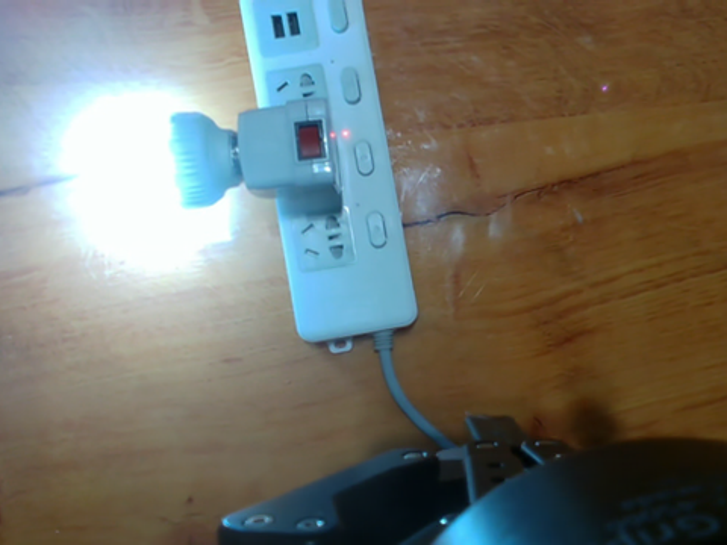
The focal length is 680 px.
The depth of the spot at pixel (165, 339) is 0.42 m.
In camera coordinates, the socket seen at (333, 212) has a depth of 0.40 m.
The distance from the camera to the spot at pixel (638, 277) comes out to 0.42 m.
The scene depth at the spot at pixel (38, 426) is 0.42 m.
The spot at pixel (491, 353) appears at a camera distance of 0.42 m.
